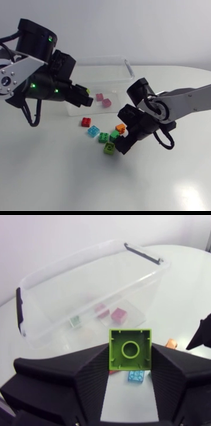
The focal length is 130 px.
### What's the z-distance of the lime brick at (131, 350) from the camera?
The distance between the lens and the lime brick at (131, 350) is 10.0cm.

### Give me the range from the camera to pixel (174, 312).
In camera coordinates, pixel (174, 312) has a depth of 35.3cm.

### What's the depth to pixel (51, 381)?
The depth of pixel (51, 381) is 4.2cm.

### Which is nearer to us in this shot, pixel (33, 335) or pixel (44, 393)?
When pixel (33, 335) and pixel (44, 393) are compared by distance to the camera, the closer is pixel (44, 393).

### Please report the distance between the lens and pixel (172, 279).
The depth of pixel (172, 279) is 44.4cm.

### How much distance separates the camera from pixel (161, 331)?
The distance between the lens and pixel (161, 331) is 32.4cm.

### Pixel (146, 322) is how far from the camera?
Judging by eye, pixel (146, 322) is 34.8cm from the camera.

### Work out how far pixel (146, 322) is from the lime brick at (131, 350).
In the real scene, pixel (146, 322) and the lime brick at (131, 350) are separated by 26.5cm, point to point.

